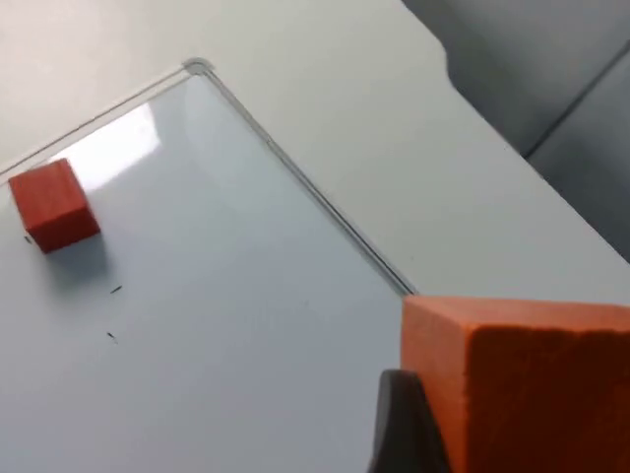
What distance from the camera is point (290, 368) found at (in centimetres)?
50.2

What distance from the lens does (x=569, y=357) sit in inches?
3.48

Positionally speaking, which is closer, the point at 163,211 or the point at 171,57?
the point at 163,211

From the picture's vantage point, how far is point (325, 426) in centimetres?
48.9

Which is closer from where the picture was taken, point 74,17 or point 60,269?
point 60,269

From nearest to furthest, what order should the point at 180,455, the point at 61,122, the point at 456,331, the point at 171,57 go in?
the point at 456,331 < the point at 180,455 < the point at 61,122 < the point at 171,57

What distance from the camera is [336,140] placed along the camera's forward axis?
0.59 m

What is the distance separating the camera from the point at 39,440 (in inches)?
18.09

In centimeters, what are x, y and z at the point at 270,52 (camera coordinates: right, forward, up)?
(-4.5, 61.8, 20.6)

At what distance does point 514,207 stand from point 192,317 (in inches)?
12.82

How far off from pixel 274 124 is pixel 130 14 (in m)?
0.19

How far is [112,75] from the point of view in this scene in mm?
584

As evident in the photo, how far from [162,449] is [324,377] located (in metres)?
0.14

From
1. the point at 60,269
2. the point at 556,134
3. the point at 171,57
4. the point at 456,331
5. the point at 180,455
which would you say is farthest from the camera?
the point at 556,134

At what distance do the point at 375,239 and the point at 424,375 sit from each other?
44.9cm

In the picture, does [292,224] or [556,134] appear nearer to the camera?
[292,224]

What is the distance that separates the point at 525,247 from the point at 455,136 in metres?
0.13

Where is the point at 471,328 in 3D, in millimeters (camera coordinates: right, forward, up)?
(23, 89, -11)

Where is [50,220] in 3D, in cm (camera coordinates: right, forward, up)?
(-20.5, 47.1, 2.6)

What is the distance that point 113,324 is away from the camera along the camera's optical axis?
19.54 inches

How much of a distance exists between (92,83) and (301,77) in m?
0.20

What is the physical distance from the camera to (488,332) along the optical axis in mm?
88

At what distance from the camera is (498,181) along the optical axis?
0.60 meters
